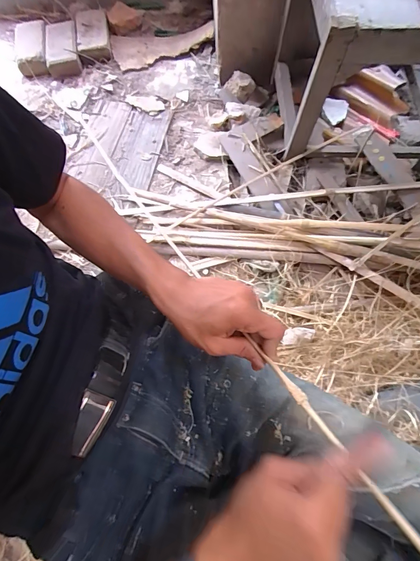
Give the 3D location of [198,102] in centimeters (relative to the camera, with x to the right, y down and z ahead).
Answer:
(-3.7, -58.8, 114.2)

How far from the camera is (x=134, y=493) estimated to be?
1.352 ft

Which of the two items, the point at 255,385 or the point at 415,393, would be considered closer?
the point at 255,385

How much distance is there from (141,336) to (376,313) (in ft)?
2.16

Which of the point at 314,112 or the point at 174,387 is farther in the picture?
the point at 314,112

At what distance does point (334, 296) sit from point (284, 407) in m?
0.50

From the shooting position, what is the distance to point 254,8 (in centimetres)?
105.0

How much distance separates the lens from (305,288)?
35.24 inches

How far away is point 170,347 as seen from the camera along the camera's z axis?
476 millimetres

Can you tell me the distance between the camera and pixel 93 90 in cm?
118.5

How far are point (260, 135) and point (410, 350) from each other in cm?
71.8

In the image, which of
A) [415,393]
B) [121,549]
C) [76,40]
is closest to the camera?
[121,549]

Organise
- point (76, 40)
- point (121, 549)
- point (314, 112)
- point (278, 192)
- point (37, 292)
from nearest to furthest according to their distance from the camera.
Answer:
point (37, 292), point (121, 549), point (314, 112), point (278, 192), point (76, 40)

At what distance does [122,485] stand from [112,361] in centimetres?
14.7

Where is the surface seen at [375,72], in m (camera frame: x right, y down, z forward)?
(0.535, -0.672, 1.116)

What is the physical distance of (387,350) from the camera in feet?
2.69

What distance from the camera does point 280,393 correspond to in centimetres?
46.1

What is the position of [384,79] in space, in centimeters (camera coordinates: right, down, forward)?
(56.1, -64.6, 111.3)

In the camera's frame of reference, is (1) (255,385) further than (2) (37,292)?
Yes

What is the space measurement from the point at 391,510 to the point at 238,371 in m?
0.22

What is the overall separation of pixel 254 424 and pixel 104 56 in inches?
51.07

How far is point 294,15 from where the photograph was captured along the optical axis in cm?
98.9

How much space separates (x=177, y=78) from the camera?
1222mm
